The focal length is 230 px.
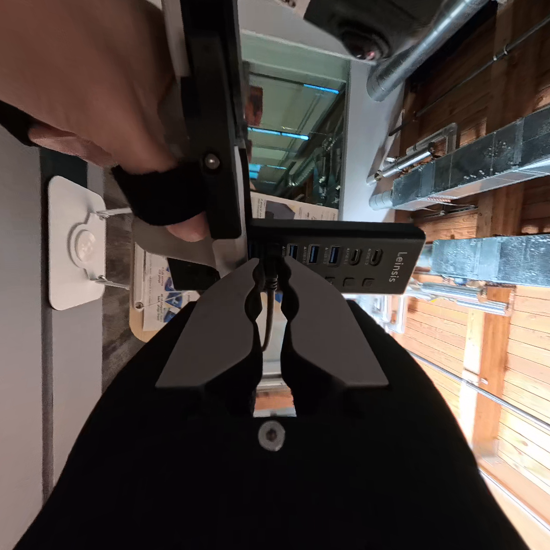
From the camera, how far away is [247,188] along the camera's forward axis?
156 millimetres

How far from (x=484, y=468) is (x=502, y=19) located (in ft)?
12.227

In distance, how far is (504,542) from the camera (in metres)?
0.039

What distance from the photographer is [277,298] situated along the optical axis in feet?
1.446

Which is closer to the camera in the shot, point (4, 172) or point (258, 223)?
point (258, 223)

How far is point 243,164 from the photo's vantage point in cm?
14.4

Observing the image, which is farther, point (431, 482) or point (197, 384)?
point (197, 384)

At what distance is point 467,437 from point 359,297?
1605 mm

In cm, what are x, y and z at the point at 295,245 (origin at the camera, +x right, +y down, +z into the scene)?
(1.3, -1.8, 14.4)

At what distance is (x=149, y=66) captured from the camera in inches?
3.46

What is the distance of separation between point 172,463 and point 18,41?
124 millimetres

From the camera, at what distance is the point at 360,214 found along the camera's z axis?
2989 millimetres

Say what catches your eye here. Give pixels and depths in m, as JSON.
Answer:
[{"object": "black plug", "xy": [270, 272], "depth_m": 0.140}]

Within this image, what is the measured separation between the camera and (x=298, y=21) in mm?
2510

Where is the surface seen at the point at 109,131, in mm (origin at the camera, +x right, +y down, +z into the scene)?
(-61, -53, 86)

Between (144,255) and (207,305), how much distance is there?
361 mm

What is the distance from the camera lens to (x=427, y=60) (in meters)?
2.712

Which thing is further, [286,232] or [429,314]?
[429,314]
